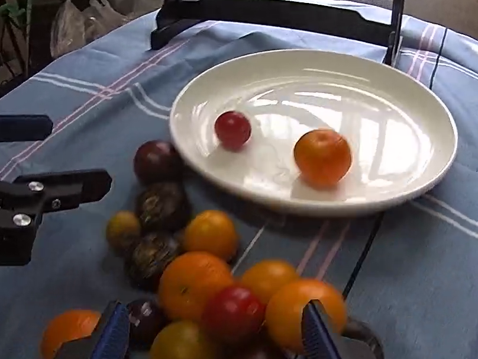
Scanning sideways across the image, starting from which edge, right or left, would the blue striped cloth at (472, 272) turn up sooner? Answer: Right
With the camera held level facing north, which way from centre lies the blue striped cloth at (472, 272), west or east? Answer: East
